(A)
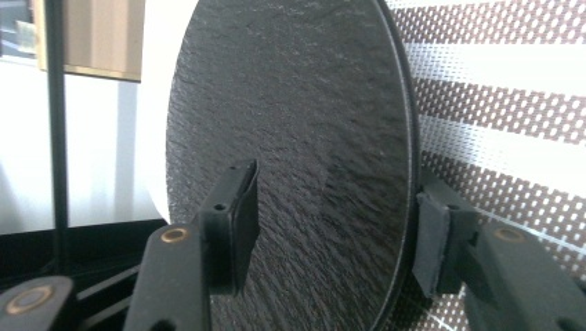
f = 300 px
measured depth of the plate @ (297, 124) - 0.132 m.
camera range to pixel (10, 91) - 1.029 m.
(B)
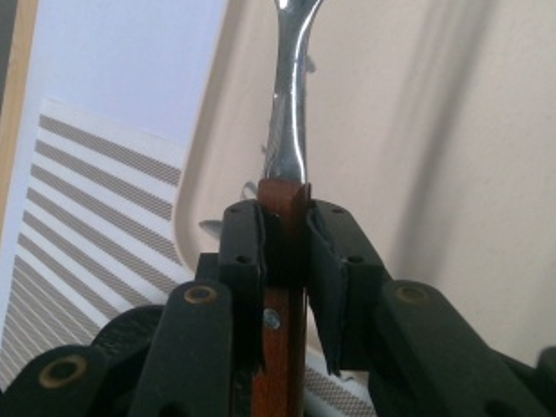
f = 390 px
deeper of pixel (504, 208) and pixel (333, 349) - Pixel (504, 208).
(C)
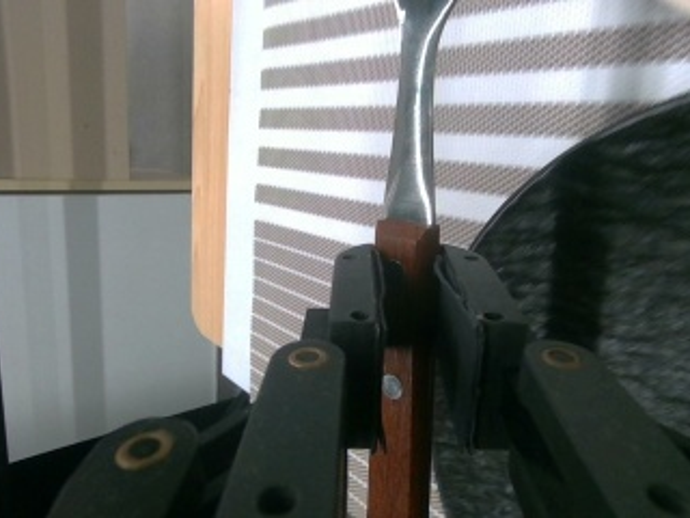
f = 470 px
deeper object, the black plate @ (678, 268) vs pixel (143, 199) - Pixel (143, 199).
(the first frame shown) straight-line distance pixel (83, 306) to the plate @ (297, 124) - 0.096 m.
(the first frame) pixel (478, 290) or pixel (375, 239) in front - Pixel (478, 290).
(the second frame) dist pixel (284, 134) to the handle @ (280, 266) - 0.032 m.
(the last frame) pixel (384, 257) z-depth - 0.096 m.
